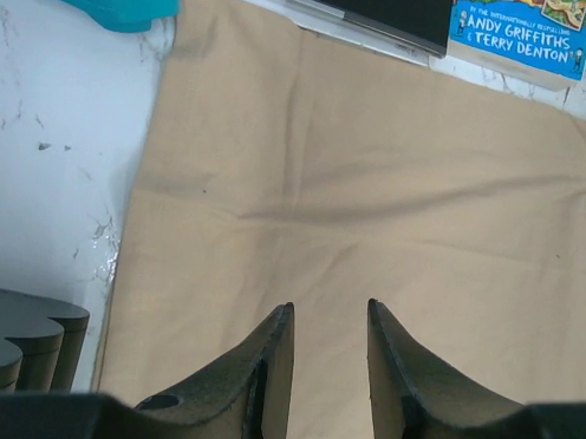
If we cropped this photo down to only its right half, would the part of the teal cloth located at 123,0 still be in it?

no

Could the gripper sweep through the whole left half of the photo and hit the part of the teal cloth located at 123,0?

yes

